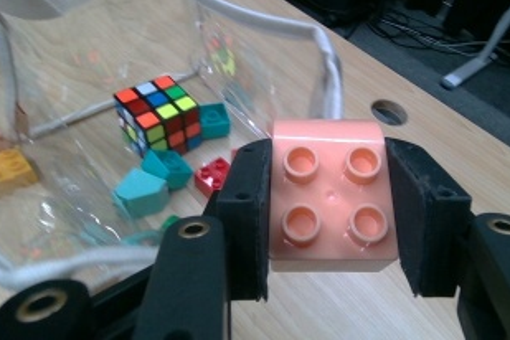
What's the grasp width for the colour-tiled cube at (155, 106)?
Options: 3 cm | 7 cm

7 cm

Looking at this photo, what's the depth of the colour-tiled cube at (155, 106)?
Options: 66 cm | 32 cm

32 cm

